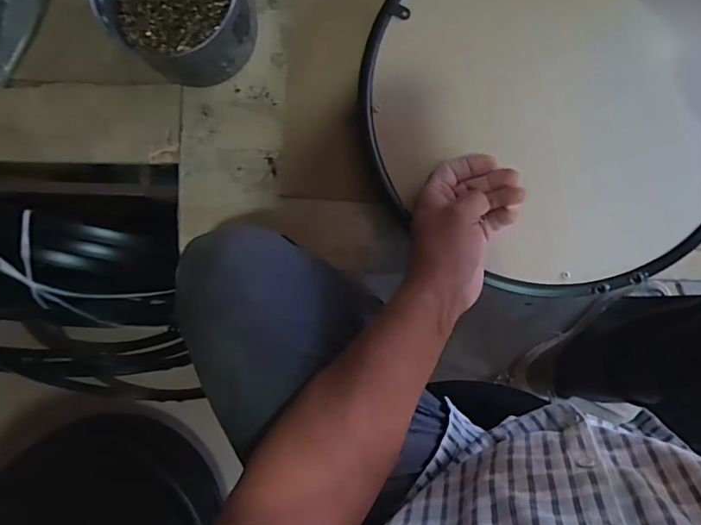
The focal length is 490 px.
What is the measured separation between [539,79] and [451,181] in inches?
8.08

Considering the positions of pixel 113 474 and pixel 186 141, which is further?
pixel 113 474

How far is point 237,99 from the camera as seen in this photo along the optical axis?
0.550m

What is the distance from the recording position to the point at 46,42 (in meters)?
0.559

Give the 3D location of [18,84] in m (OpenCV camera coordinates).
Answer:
(-0.362, -0.195, 0.562)

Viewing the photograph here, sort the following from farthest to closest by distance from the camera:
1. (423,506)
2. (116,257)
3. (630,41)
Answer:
(116,257), (630,41), (423,506)

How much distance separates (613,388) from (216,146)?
647 millimetres

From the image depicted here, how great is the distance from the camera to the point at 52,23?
558 millimetres

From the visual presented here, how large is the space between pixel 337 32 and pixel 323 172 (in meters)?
0.164

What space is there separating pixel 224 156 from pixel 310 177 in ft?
0.325

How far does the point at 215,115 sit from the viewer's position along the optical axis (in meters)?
0.547

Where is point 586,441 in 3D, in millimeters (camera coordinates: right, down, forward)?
(186, 141, 374)

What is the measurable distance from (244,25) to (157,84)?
0.417ft

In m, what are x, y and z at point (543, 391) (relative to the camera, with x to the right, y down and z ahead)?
(0.320, 0.214, 0.792)

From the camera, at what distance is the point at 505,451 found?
39.0 centimetres

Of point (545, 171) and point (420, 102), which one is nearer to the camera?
point (420, 102)

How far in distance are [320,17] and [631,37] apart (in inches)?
13.34

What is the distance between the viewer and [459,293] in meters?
0.397

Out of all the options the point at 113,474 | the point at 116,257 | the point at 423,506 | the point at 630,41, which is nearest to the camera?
the point at 423,506

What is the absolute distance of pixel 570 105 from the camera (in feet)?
1.809

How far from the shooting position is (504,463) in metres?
0.373

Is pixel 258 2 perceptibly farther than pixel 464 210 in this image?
Yes

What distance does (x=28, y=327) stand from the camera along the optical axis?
2.924 feet
